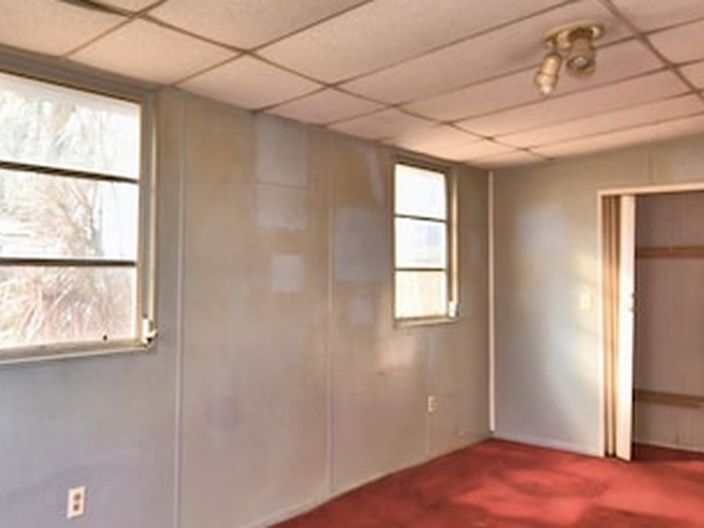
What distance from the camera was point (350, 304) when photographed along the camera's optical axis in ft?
13.5

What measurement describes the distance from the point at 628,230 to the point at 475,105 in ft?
7.46

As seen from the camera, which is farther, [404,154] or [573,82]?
[404,154]

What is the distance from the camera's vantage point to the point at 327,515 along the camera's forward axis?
12.2 feet

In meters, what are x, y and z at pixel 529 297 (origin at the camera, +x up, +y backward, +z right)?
(-0.27, -5.60, 1.42)

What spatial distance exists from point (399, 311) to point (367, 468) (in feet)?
3.71

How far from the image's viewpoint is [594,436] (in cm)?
536

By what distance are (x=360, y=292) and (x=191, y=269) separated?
4.82ft

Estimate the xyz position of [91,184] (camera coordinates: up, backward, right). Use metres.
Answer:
(0.36, -2.61, -1.16)

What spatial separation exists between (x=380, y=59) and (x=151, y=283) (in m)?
1.44

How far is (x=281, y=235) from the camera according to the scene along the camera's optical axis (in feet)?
11.7

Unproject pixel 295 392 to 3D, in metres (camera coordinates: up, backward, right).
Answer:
(-0.74, -3.67, -0.36)

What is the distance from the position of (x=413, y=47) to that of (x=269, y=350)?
5.81ft

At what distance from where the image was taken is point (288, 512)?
3613 mm

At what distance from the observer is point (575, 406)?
17.8ft

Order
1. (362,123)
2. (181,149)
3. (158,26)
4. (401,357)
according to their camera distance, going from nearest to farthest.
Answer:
(158,26), (181,149), (362,123), (401,357)

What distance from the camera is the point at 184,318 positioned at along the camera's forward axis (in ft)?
9.75

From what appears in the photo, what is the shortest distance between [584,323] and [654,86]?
236cm

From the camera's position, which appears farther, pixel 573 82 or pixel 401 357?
pixel 401 357

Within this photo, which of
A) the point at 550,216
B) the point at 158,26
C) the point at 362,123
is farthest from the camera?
the point at 550,216

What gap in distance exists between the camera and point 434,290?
17.1 ft

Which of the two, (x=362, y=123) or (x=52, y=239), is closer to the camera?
(x=52, y=239)

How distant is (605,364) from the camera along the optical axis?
5304 millimetres
